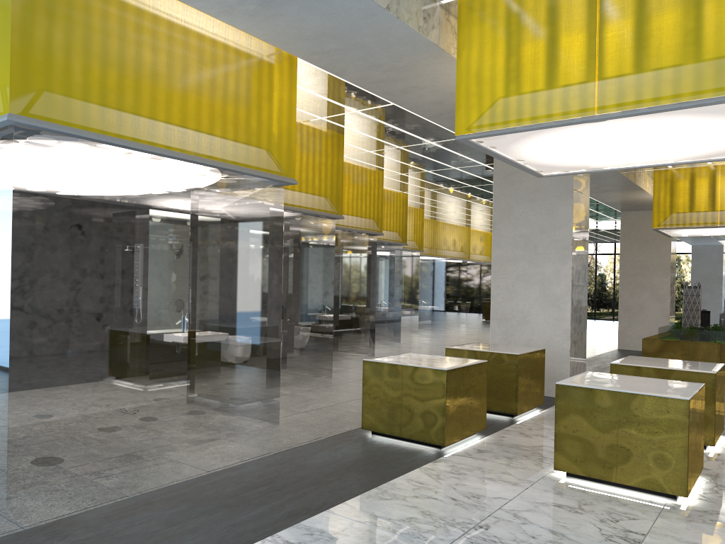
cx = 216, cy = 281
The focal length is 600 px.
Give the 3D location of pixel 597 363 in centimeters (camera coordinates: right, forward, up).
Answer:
(1183, 1875, -256)

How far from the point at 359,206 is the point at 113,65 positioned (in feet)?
40.9

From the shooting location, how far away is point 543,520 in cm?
594

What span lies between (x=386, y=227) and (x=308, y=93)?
39.9 ft

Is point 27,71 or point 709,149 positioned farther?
point 709,149

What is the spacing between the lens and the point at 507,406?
10498mm

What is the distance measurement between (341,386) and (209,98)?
7.65m

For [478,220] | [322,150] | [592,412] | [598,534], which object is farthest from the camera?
[478,220]

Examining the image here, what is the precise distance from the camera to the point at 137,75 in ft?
24.1

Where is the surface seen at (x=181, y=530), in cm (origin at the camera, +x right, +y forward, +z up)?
(-32, 552, -227)

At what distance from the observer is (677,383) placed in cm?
745

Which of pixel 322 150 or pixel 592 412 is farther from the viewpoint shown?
pixel 322 150

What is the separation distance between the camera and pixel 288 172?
9.55 meters

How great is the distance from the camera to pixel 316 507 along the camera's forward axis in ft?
20.2

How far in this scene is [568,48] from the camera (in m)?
6.72

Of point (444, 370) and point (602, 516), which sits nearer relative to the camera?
point (602, 516)

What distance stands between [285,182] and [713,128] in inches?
208

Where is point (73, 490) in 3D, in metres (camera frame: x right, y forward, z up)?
(-1.53, 6.46, -2.24)

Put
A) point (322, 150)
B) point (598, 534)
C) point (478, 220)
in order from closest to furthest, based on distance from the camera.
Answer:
point (598, 534), point (322, 150), point (478, 220)

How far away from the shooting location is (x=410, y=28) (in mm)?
7251

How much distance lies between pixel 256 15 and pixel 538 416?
8525 millimetres

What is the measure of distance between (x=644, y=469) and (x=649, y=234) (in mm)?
20471

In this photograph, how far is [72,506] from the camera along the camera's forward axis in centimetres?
600
